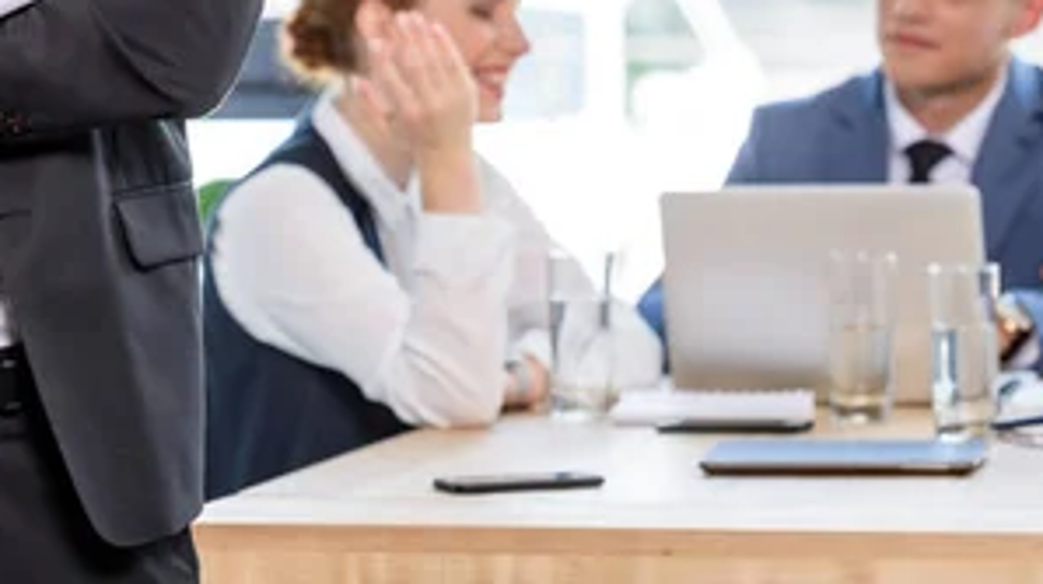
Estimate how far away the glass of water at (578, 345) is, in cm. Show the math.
Opposite edges: (573, 258), (576, 417)
Actual span ≈ 19.1 cm
Apparent span = √((576 − 573)² + (417 − 258)²) = 159 px
Focal length ≈ 5110 px
Distance from the camera = focal length × actual span ÷ apparent span = 5110 × 19.1 ÷ 159 = 613.8 cm
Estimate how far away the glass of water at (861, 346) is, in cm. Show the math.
Opposite edges: (862, 251), (856, 422)
Actual span ≈ 19.8 cm
Apparent span = √((862 − 856)² + (422 − 251)²) = 171 px
Distance from the camera = focal length × actual span ÷ apparent span = 5110 × 19.8 ÷ 171 = 591.7 cm
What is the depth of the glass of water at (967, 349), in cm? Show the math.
Opposite edges: (963, 265), (966, 434)
Actual span ≈ 19.4 cm
Apparent span = √((966 − 963)² + (434 − 265)²) = 169 px
Distance from the camera = focal length × actual span ÷ apparent span = 5110 × 19.4 ÷ 169 = 586.6 cm
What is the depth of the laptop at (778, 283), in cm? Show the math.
Opposite edges: (665, 257), (985, 257)
Actual span ≈ 38.3 cm
Apparent span = 985 − 665 = 320 px
Distance from the camera = focal length × actual span ÷ apparent span = 5110 × 38.3 ÷ 320 = 611.6 cm
